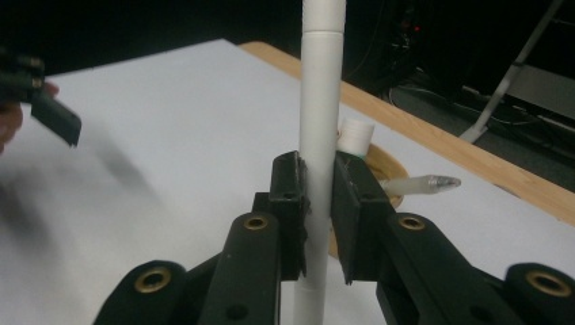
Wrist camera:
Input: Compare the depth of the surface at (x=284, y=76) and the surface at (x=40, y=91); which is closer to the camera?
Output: surface at (x=40, y=91)
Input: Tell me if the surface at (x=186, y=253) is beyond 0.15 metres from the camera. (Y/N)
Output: Y.
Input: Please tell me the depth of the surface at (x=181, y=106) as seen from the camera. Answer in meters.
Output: 0.406
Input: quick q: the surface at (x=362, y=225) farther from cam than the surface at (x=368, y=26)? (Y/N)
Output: N.
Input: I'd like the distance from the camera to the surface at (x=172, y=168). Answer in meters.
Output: 0.315
